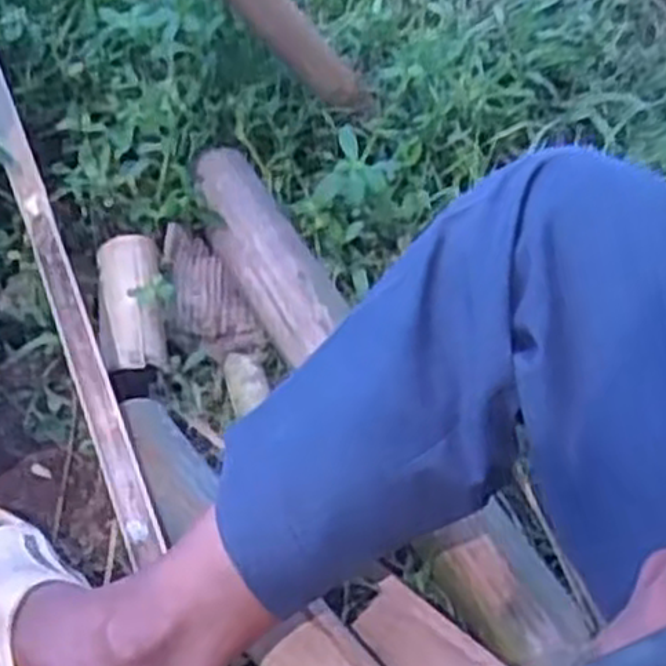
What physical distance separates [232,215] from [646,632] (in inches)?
25.11

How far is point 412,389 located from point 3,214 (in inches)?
18.99

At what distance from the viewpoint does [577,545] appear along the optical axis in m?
0.504

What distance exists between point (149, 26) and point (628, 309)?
0.605 m

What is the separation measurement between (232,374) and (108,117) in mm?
294

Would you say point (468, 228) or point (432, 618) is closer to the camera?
point (468, 228)

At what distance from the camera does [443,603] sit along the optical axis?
2.387 ft

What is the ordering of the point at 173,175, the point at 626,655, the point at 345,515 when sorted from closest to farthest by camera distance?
the point at 626,655
the point at 345,515
the point at 173,175

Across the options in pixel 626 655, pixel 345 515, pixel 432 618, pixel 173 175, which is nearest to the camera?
pixel 626 655

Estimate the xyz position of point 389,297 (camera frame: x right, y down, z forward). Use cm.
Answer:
(3.2, -1.9, 59.6)

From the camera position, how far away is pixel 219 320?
3.029 ft

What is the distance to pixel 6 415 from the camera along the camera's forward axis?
0.824 meters

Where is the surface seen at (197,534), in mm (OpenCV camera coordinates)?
(-81, 120, 592)

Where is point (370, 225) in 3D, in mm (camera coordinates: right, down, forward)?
(33, -97, 969)

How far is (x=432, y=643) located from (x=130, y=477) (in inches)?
9.71

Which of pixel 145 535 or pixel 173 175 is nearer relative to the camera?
pixel 145 535

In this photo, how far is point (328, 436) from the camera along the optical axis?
576 millimetres

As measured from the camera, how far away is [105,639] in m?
0.572

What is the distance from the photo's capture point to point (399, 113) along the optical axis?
3.328 ft

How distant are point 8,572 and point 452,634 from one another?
0.300 m

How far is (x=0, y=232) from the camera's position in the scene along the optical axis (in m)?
0.899

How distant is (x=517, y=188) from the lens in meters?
0.555
